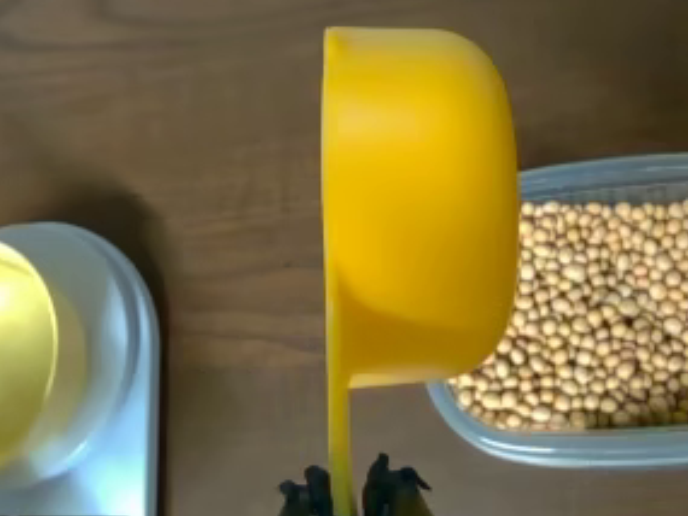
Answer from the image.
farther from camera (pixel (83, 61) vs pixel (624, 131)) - Pixel (83, 61)
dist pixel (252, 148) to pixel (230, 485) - 186 mm
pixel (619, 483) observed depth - 357 mm
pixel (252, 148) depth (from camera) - 447 mm
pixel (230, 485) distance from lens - 402 mm
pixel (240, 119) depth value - 454 mm
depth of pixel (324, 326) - 410 mm
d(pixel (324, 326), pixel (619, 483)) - 160 mm
